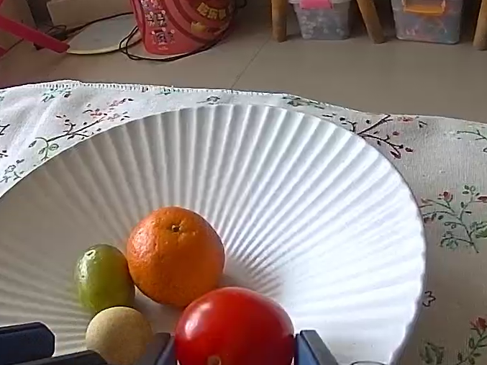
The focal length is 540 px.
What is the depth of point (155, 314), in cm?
23.5
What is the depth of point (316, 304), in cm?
20.2
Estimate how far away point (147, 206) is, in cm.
27.3
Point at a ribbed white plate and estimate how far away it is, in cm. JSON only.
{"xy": [316, 221], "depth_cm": 23.2}
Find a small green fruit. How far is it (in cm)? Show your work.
Location: (103, 283)
Edge pixels: (75, 284), (128, 272)
Size in pixels = √((128 - 75)² + (284 - 272)²) = 54 px
True size ≈ 2.4 cm
Depth = focal length · true size / size in pixels = 540 · 2.4 / 54 = 24.0 cm
